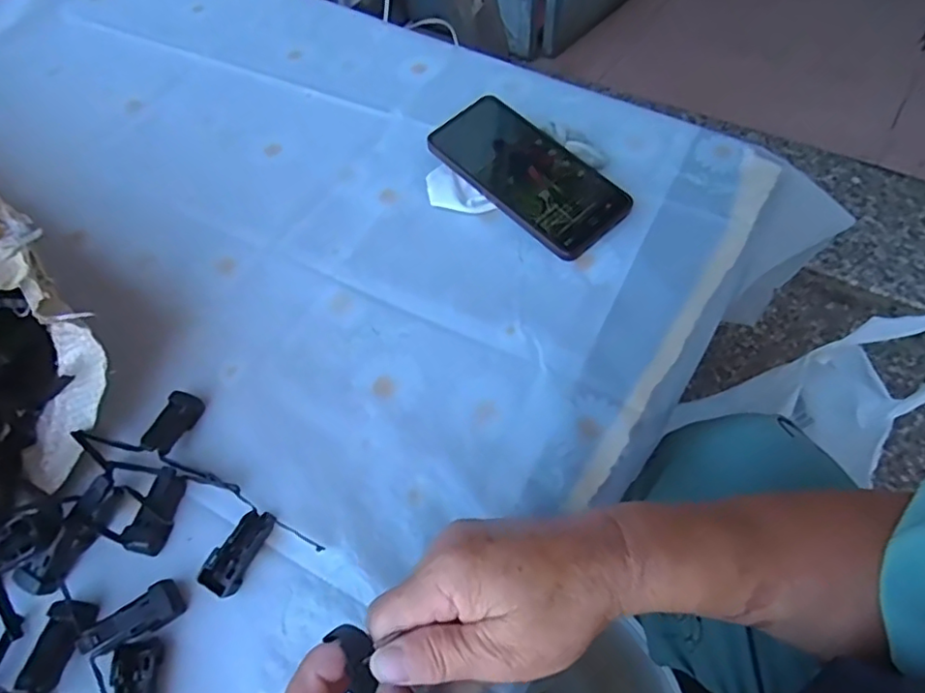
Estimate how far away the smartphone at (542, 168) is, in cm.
46.6
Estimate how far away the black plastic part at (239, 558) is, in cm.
33.0
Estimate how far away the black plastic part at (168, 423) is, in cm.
36.9
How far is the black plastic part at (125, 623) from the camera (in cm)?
30.9
